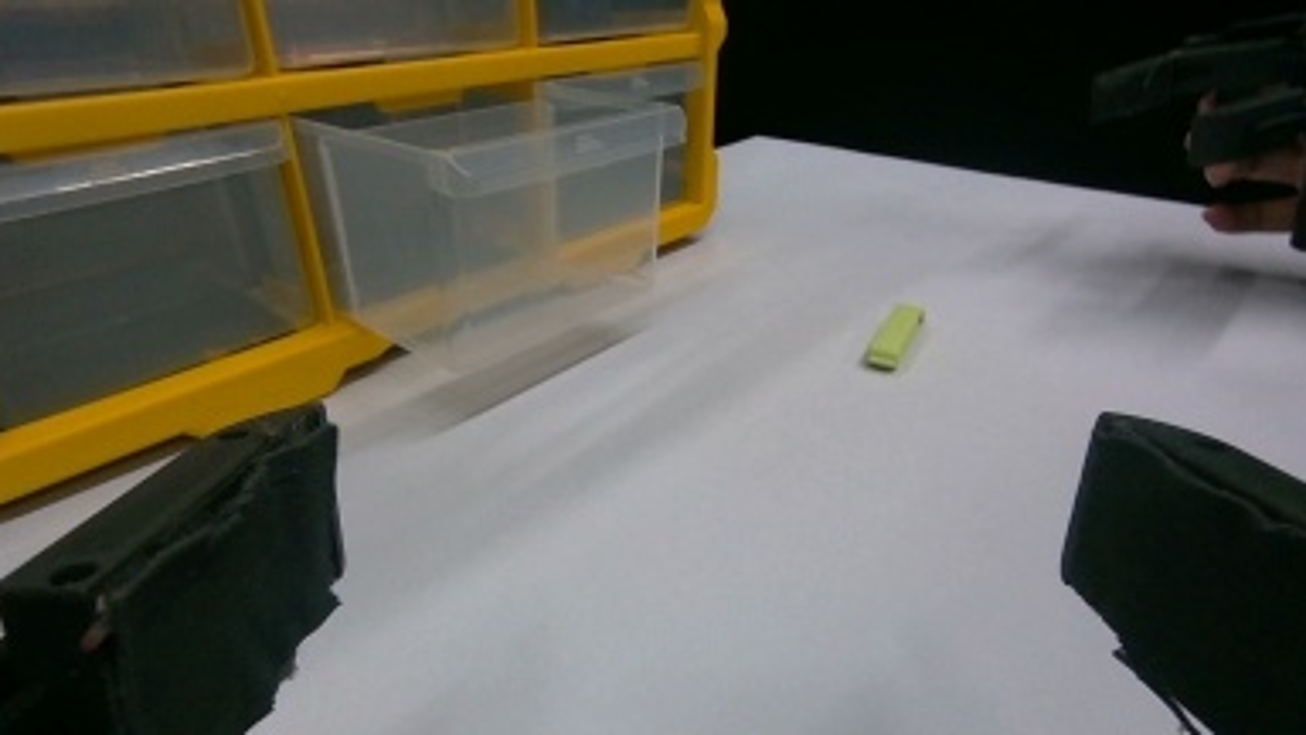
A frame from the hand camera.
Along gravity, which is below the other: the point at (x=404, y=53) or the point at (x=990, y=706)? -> The point at (x=990, y=706) is lower.
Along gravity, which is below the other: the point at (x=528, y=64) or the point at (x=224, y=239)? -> The point at (x=224, y=239) is lower.
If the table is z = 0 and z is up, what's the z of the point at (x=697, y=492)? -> It's 0.000m up.
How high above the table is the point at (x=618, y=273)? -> It's 0.039m up.
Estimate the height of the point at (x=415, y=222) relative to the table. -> It's 0.080m up.
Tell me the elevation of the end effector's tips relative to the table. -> I'd estimate 0.090m.
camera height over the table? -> The camera is at 0.156m.
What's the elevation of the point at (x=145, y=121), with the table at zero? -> It's 0.113m up.
